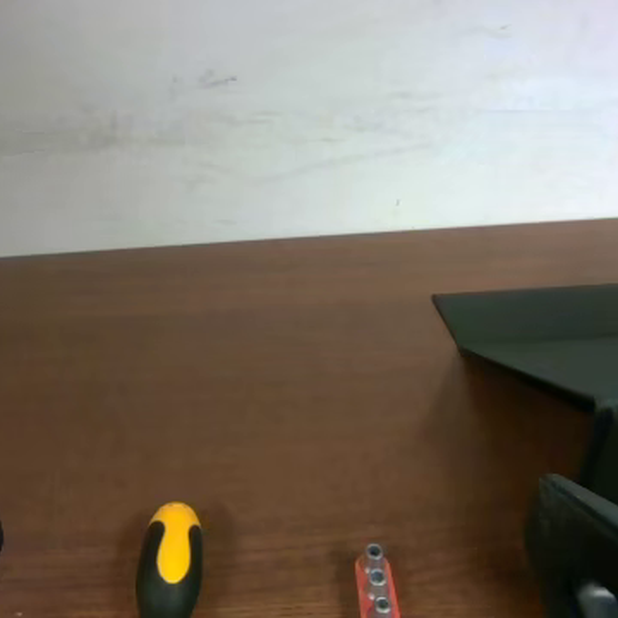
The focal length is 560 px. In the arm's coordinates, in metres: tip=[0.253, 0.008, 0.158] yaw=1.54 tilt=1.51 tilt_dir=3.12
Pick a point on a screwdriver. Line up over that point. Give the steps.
Screwdriver: pixel (170, 563)
Spot straight below the gripper: below the picture
Offset right in the picture ≈ -0.050 m
Offset up in the picture ≈ 0.091 m
Picture right, in the arm's axes = (cos(yaw), sin(yaw)) = (cos(1.54), sin(1.54)) = (0.031, 1.000)
Picture up, in the arm's axes = (-sin(yaw), cos(yaw)) = (-1.000, 0.031)
Move = offset right · picture right + offset up · picture up = -0.050 · (0.031, 1.000) + 0.091 · (-1.000, 0.031) = (-0.093, -0.047) m
New position = tip + move = (0.253, 0.008) + (-0.093, -0.047) = (0.160, -0.039) m
Length of the move = √((-0.093)² + (-0.047)²) = 0.104 m
Lined up before the move (within 0.02 m)? 0.104 ≥ 0.02, so no
